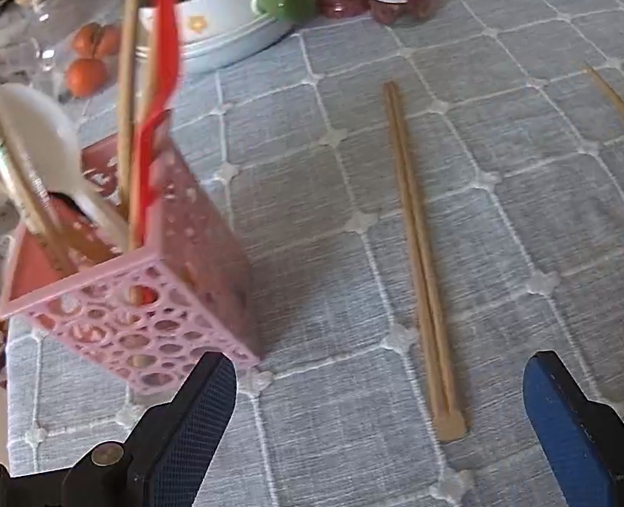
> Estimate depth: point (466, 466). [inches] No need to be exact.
approximately 7 in
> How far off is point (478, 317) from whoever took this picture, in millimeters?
approximately 201 mm
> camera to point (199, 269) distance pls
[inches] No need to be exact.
approximately 7 in
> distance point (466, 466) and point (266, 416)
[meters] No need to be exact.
approximately 0.09 m
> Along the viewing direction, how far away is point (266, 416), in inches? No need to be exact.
approximately 8 in
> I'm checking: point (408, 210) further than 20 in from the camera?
no
